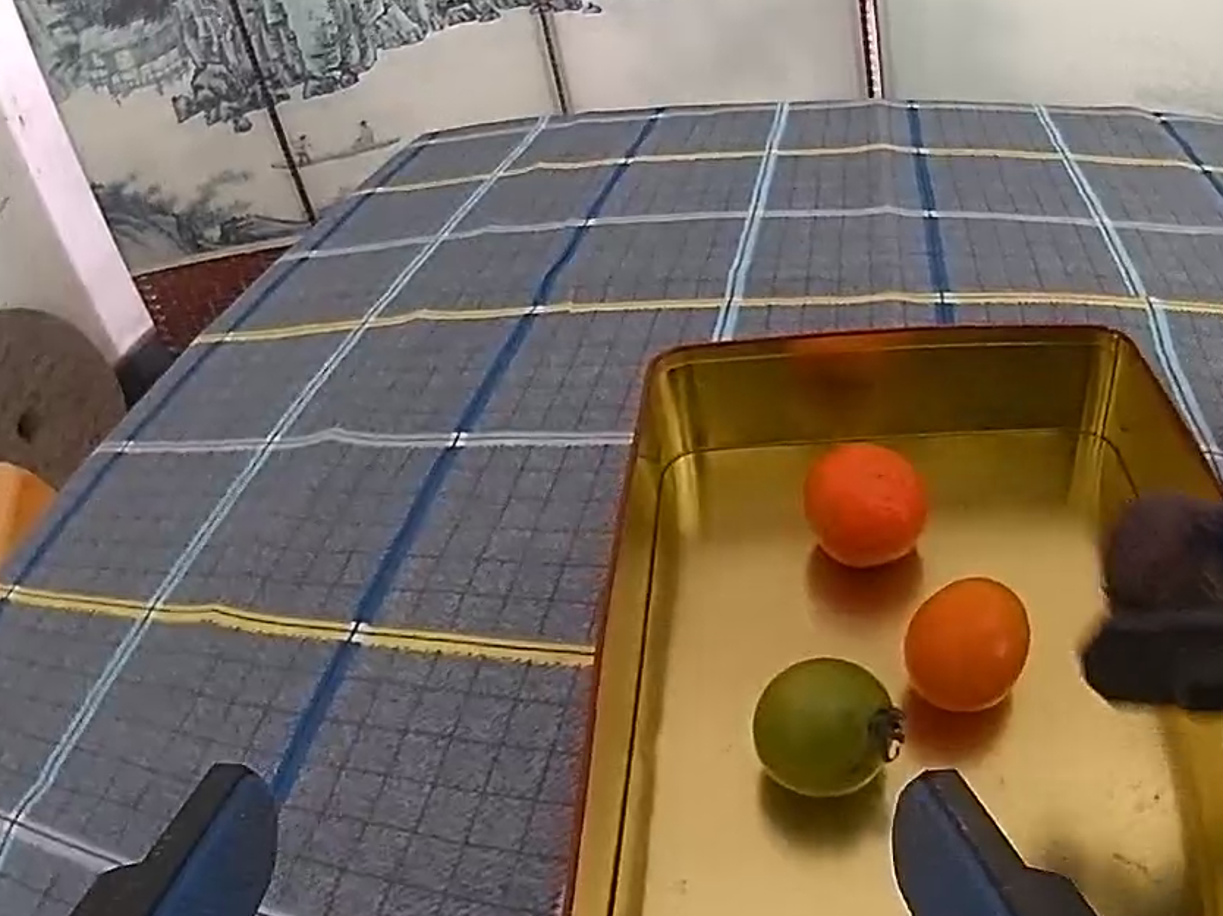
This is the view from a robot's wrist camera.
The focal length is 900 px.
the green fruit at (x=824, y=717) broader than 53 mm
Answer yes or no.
no
